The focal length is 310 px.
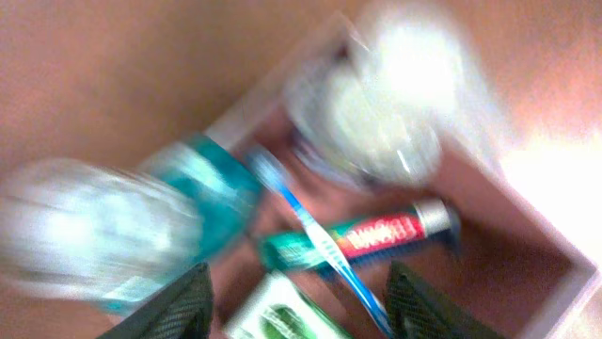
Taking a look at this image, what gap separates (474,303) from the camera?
8.35 inches

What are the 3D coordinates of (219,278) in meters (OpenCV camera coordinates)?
(-0.065, 0.085, 0.240)

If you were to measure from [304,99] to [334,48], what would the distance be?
0.041 m

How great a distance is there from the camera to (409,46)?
0.893 feet

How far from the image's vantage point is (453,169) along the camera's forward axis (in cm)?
19.5

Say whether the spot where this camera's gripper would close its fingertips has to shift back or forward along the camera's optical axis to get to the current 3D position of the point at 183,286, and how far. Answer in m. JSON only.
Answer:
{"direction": "back", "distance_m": 0.019}

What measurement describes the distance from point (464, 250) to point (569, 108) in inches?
6.30

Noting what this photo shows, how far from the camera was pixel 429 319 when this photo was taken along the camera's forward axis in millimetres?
66

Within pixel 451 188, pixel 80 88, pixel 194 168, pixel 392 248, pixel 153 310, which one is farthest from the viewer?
pixel 80 88

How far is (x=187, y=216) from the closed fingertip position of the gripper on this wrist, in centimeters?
4.7

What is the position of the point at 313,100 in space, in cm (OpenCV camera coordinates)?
(0.6, -3.6, 15.7)

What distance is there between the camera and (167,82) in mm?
263

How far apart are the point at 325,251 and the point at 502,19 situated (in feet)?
0.870

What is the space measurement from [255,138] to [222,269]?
4.40 inches

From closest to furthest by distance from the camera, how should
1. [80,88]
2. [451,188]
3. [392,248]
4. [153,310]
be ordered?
[153,310] < [451,188] < [392,248] < [80,88]

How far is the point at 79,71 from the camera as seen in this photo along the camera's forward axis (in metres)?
0.263

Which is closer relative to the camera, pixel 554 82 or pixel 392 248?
pixel 392 248

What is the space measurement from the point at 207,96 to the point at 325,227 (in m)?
0.149

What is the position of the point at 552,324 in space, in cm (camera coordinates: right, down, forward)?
(12.7, 7.8, 15.3)

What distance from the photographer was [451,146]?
17.6cm

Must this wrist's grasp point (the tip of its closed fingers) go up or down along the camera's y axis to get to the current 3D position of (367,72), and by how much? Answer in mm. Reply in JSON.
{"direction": "up", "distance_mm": 84}

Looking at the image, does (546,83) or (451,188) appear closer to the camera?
(451,188)

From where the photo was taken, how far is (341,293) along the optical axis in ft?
0.788

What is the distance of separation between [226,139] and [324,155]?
0.179 feet

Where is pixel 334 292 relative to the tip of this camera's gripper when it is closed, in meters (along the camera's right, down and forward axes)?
(0.026, 0.062, 0.145)

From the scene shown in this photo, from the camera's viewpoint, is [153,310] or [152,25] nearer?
[153,310]

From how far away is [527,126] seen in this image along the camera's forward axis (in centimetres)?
26.4
